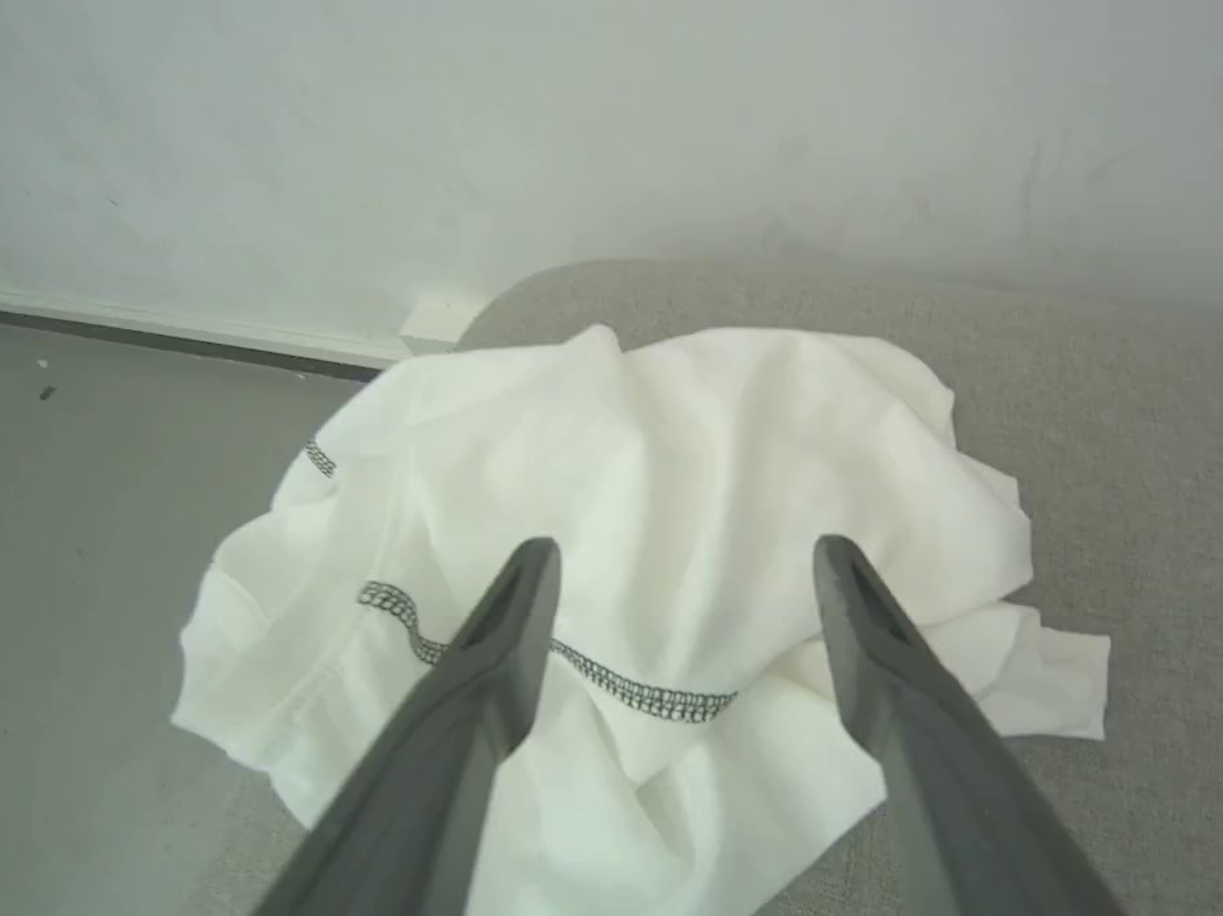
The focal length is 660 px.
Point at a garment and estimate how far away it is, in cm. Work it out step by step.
Pixel: (688, 438)
Endpoints: (461, 353), (764, 905)
Apparent size = √((764 - 461)² + (905 - 353)²) = 630 px
Physical size ≈ 20.2 cm
Depth = focal length · physical size / apparent size = 660 · 20.2 / 630 = 21.2 cm
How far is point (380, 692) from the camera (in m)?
0.167
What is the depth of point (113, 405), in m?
0.923
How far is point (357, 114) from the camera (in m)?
0.489
